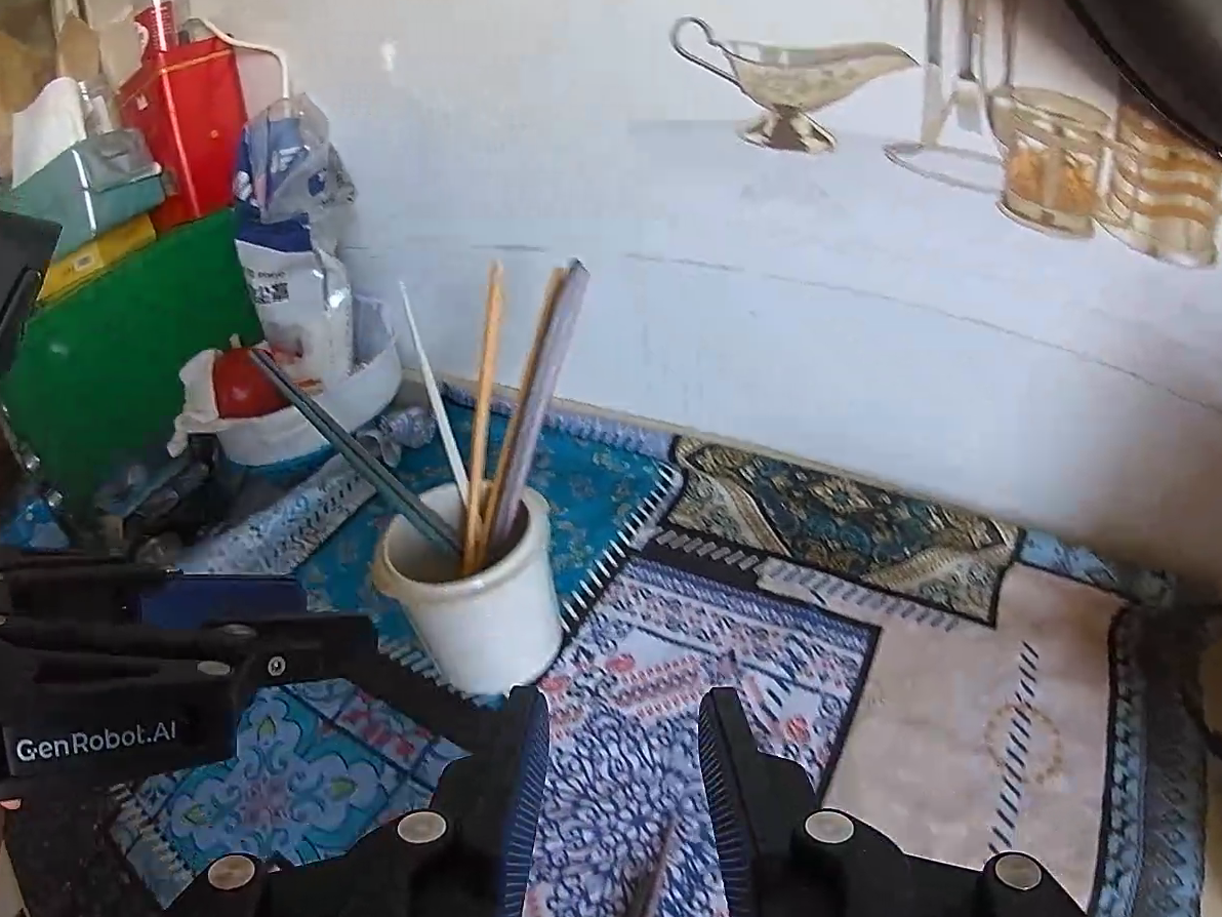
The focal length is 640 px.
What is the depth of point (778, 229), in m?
0.32
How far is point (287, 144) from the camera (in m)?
0.34
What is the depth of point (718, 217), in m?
0.34
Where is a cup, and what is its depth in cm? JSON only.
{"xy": [489, 626], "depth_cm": 31.6}
